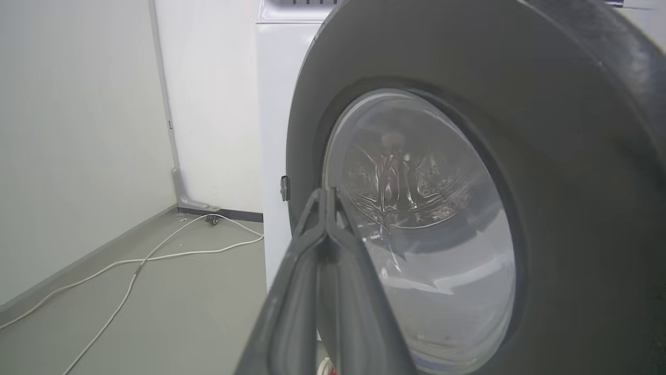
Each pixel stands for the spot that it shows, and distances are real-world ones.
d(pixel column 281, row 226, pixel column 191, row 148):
34.9in
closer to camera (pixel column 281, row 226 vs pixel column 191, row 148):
Pixel column 281, row 226
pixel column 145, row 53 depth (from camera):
38.9in
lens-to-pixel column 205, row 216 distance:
51.0in
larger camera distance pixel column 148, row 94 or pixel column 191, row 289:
Pixel column 148, row 94
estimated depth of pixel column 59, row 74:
28.1in
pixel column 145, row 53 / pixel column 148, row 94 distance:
6.2in
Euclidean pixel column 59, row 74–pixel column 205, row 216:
30.9in
